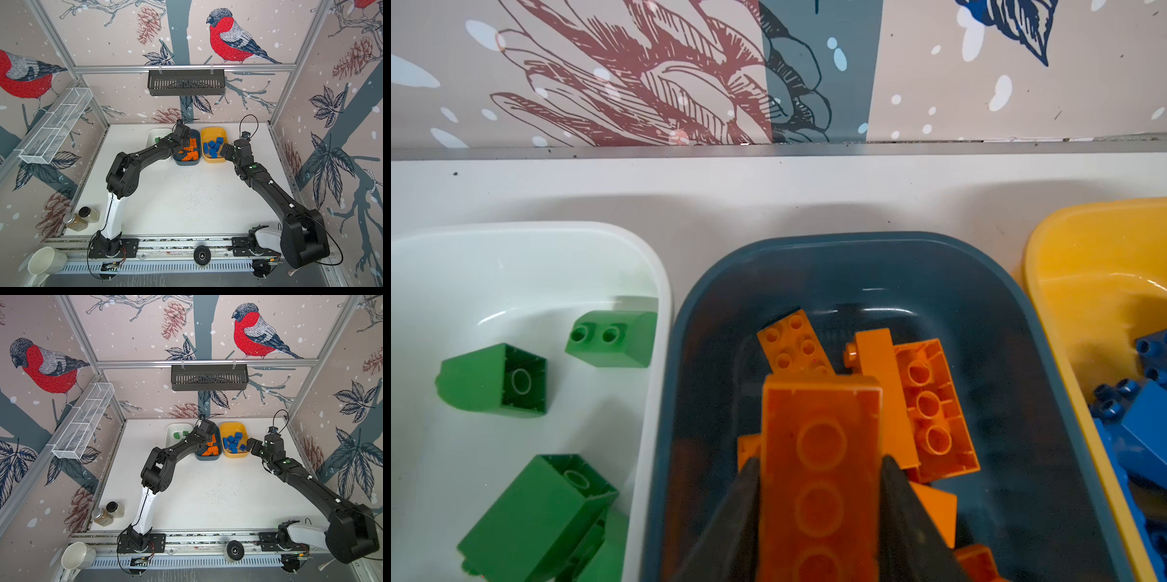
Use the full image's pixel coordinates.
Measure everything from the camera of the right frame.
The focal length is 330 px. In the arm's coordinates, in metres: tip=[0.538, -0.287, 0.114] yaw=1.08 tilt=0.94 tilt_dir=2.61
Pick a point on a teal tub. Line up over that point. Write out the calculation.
Teal tub: at (858, 263)
Where the gripper would land: (815, 473)
Error right in the image ~ 0.026 m
Error up in the image ~ 0.092 m
Image right, in the arm's axes = (cos(yaw), sin(yaw)) = (cos(1.08), sin(1.08)) = (0.471, 0.882)
Image up, in the arm's axes = (-sin(yaw), cos(yaw)) = (-0.882, 0.471)
Move = error right * image right + error up * image up = 0.026 * (0.471, 0.882) + 0.092 * (-0.882, 0.471) = (-0.069, 0.066) m
Goal = tip + move = (0.538, -0.287) + (-0.069, 0.066) = (0.469, -0.221) m
Length of the move = sqrt((-0.069)**2 + 0.066**2) = 0.095 m
Lined up already (within 0.02 m)? 0.095 >= 0.02, so no
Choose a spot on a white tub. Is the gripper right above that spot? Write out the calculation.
White tub: at (504, 237)
Where the gripper would land: (815, 473)
Error right in the image ~ -0.152 m
Error up in the image ~ 0.098 m
Image right, in the arm's axes = (cos(yaw), sin(yaw)) = (cos(1.08), sin(1.08)) = (0.471, 0.882)
Image up, in the arm's axes = (-sin(yaw), cos(yaw)) = (-0.882, 0.471)
Move = error right * image right + error up * image up = -0.152 * (0.471, 0.882) + 0.098 * (-0.882, 0.471) = (-0.158, -0.088) m
Goal = tip + move = (0.538, -0.287) + (-0.158, -0.088) = (0.380, -0.375) m
Length of the move = sqrt((-0.158)**2 + (-0.088)**2) = 0.181 m
Lined up (within 0.02 m)? 0.181 >= 0.02, so no
